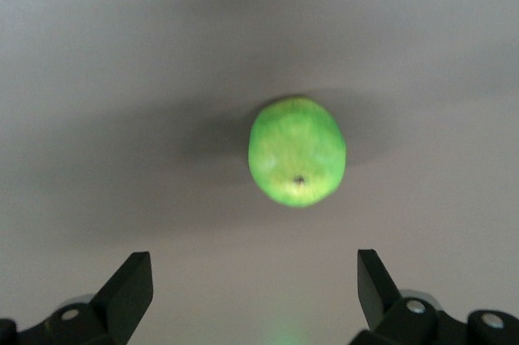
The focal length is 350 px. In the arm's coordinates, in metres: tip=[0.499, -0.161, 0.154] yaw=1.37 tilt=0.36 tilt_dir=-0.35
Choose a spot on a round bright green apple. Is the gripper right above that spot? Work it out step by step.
Round bright green apple: pixel (297, 153)
Spot straight below the gripper: (269, 149)
Error right in the picture ≈ 0.020 m
Error up in the picture ≈ -0.001 m
Picture right, in the arm's axes = (cos(yaw), sin(yaw)) = (cos(1.37), sin(1.37)) = (0.199, 0.980)
Picture up, in the arm's axes = (-sin(yaw), cos(yaw)) = (-0.980, 0.199)
Move = error right · picture right + error up · picture up = 0.020 · (0.199, 0.980) + (-0.001) · (-0.980, 0.199) = (0.005, 0.019) m
New position = tip + move = (0.499, -0.161) + (0.005, 0.019) = (0.504, -0.142) m
Distance to move = √(0.005² + 0.019²) = 0.01965 m
Lined up (within 0.02 m)? 0.01965 < 0.02, so yes
